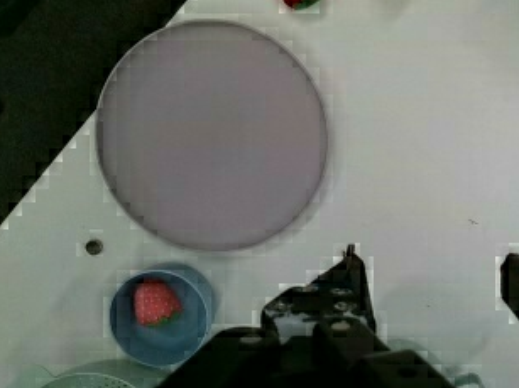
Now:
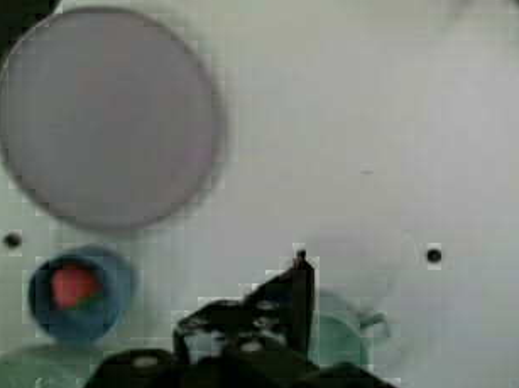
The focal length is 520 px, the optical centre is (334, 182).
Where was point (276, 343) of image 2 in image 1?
on the gripper
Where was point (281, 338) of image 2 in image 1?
on the gripper
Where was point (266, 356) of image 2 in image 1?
on the gripper
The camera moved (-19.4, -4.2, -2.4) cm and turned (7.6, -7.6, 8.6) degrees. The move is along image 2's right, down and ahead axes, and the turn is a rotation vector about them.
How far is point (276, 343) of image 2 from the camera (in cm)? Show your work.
Match in image 1: it moves with the camera, so can't triangulate
Estimated depth ≈ 10.3 cm
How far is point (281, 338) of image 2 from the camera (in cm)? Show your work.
Match in image 1: it moves with the camera, so can't triangulate
Estimated depth ≈ 10.9 cm
